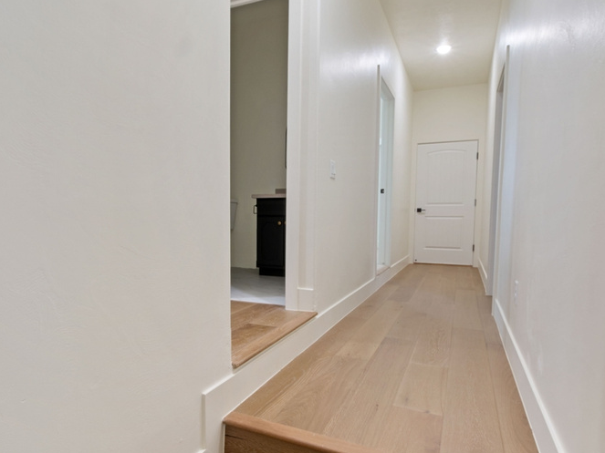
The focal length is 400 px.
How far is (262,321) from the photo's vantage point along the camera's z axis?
208cm

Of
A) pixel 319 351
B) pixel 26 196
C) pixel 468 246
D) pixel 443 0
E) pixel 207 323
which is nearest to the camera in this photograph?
pixel 26 196

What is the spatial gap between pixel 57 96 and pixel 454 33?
4.77 meters

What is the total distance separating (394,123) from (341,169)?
2421mm

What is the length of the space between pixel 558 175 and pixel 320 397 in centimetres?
117

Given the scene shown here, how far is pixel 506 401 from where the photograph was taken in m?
1.71

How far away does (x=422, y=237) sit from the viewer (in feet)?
21.8

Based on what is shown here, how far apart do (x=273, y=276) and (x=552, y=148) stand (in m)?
2.62

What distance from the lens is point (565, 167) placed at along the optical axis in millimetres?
1343

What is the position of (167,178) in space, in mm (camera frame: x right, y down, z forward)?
(-384, -134, 1100)

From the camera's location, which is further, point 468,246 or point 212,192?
point 468,246

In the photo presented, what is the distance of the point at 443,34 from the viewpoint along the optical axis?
466 centimetres

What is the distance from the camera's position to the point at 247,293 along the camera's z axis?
287 centimetres

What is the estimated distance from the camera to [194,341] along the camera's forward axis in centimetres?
123

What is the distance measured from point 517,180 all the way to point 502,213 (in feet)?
2.30

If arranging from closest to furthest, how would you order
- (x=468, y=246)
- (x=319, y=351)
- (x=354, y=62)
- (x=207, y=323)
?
(x=207, y=323)
(x=319, y=351)
(x=354, y=62)
(x=468, y=246)

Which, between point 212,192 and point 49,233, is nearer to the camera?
point 49,233

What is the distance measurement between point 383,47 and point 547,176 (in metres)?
3.00

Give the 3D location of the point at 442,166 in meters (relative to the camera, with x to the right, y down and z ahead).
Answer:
(2.09, -0.90, 6.49)

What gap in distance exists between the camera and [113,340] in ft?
2.92

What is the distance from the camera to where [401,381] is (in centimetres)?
185

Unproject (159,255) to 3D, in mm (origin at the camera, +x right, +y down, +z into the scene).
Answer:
(-399, 82, 1063)
